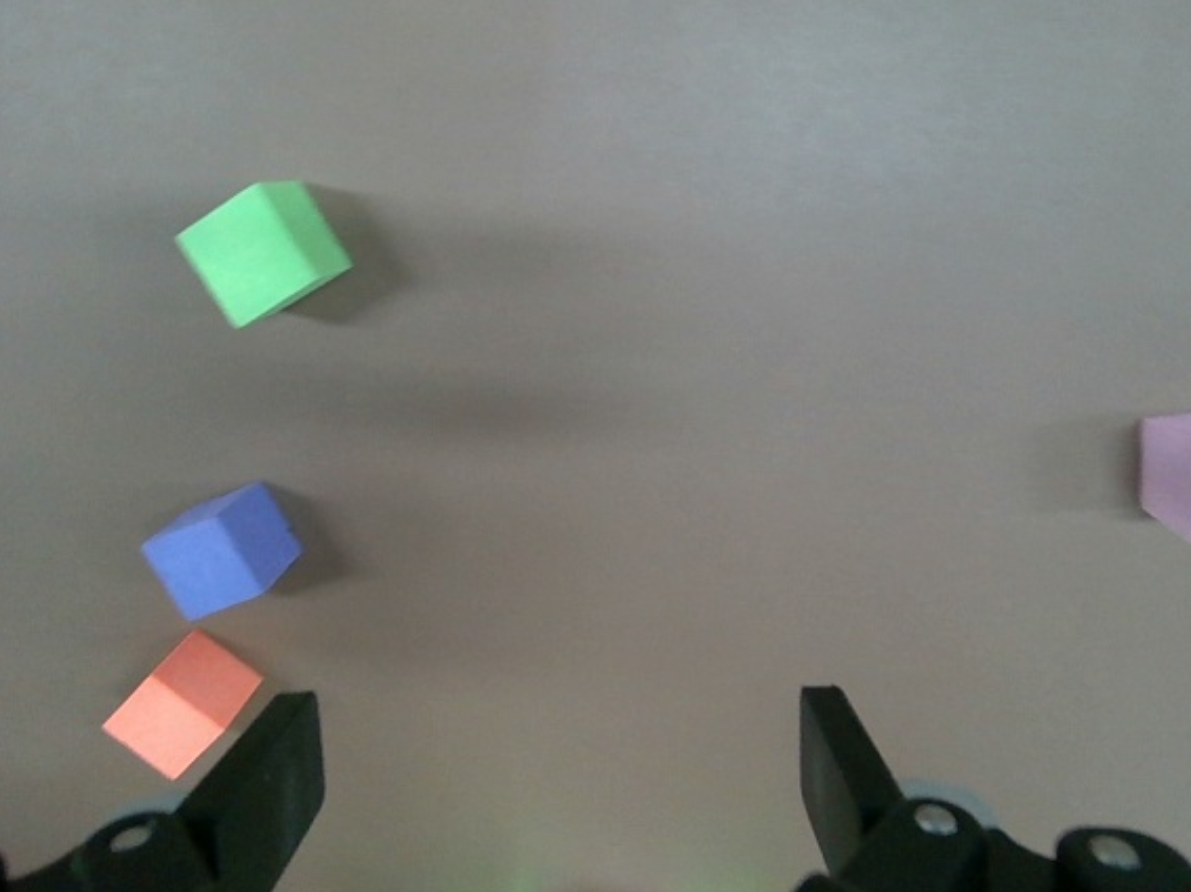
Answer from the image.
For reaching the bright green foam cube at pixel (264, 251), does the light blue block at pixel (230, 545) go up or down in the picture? up
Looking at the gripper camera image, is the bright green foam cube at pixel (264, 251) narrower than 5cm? no
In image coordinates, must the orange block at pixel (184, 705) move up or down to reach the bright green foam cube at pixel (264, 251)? up
